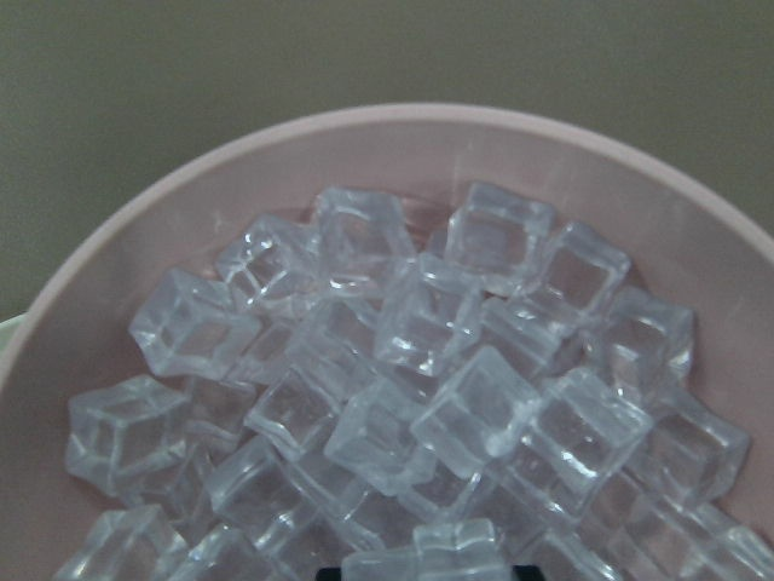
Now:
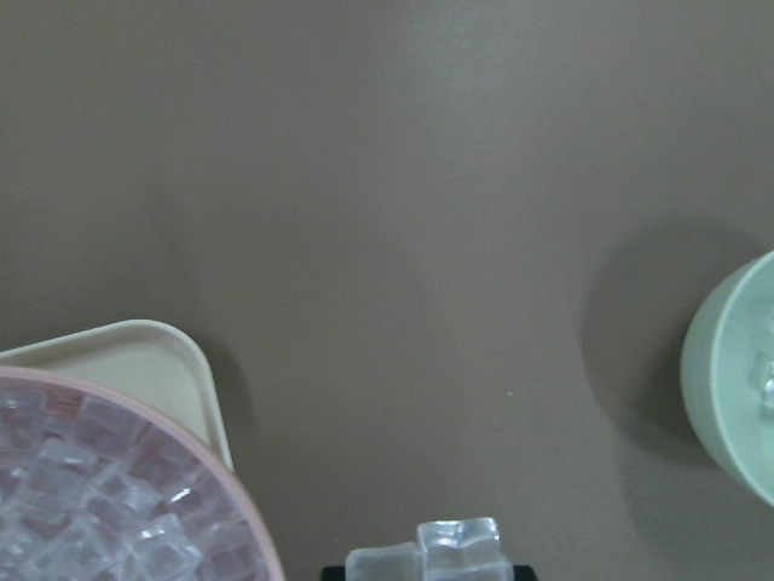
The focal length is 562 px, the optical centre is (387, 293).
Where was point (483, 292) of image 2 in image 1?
out of view
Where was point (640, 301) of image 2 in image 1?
out of view
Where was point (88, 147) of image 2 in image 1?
out of view
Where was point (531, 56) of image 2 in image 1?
out of view
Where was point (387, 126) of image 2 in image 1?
out of view
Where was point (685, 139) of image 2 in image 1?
out of view
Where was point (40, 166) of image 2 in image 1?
out of view
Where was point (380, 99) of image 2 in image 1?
out of view
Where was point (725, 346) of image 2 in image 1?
out of view
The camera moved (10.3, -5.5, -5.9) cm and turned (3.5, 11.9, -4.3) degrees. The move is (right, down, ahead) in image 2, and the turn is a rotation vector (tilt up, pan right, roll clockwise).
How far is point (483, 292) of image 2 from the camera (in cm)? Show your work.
Same point in image 1: out of view, so can't triangulate
Depth by eye ≈ 30.3 cm
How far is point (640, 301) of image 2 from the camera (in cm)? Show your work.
Same point in image 1: out of view, so can't triangulate
Depth by eye ≈ 31.4 cm
